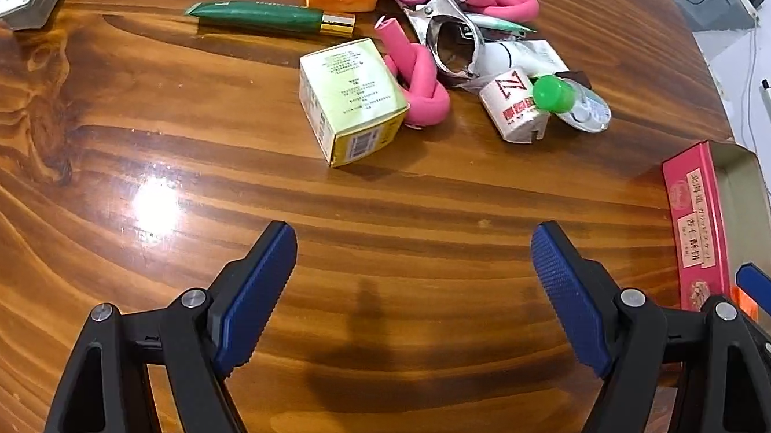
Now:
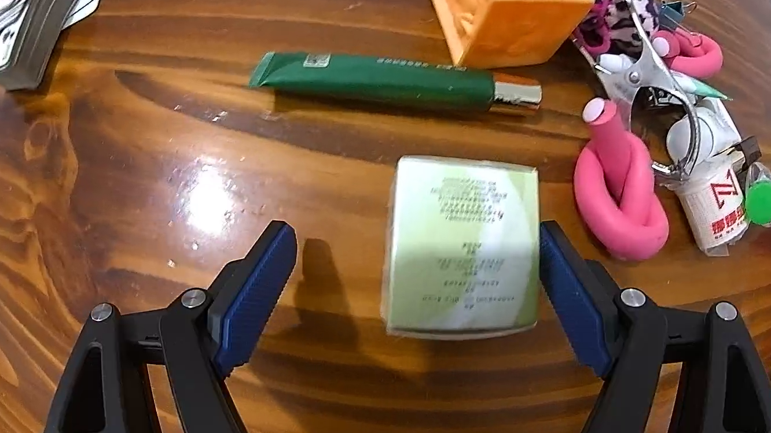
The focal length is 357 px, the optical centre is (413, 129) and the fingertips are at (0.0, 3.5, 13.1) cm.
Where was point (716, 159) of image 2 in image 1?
[510, 68]
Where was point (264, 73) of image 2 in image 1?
[192, 10]
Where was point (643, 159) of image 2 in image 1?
[425, 57]
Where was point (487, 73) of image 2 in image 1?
[320, 9]
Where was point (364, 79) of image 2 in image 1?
[245, 12]
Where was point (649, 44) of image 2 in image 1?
out of view
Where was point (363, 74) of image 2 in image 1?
[245, 10]
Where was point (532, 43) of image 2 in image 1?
out of view
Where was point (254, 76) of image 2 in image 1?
[187, 12]
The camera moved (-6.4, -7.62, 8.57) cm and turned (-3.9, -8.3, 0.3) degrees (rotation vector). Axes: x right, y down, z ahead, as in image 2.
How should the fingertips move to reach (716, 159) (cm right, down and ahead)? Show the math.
In image 1: (510, 68)
Lens distortion: too large to triangulate
Depth by eye ~ 14.2 cm
Right of the camera ~ 16.6 cm
Down from the camera ~ 1.7 cm
From the fingertips = (right, down, depth) - fingertips = (16.6, 1.7, 14.2) - (0.0, 3.5, 13.1) = (16.6, -1.8, 1.1) cm
Between the fingers? no
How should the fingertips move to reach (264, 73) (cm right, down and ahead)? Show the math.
In image 1: (192, 10)
Lens distortion: too large to triangulate
Depth by eye ~ 14.0 cm
Right of the camera ~ -6.3 cm
Down from the camera ~ -2.4 cm
From the fingertips = (right, down, depth) - fingertips = (-6.3, -2.4, 14.0) - (0.0, 3.5, 13.1) = (-6.3, -5.9, 0.9) cm
Between the fingers? no
